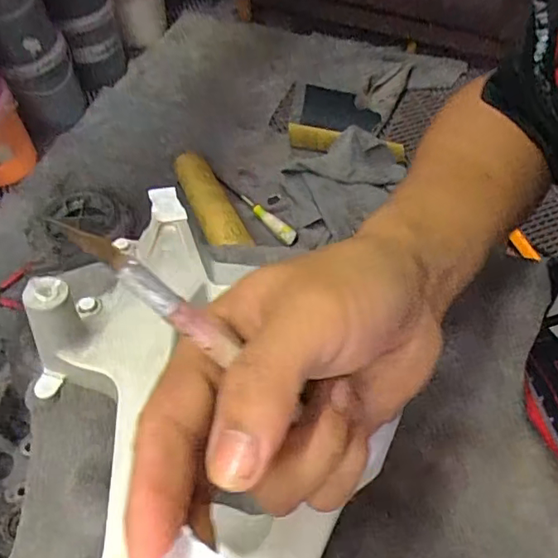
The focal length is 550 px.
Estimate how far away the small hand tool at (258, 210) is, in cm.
101.7
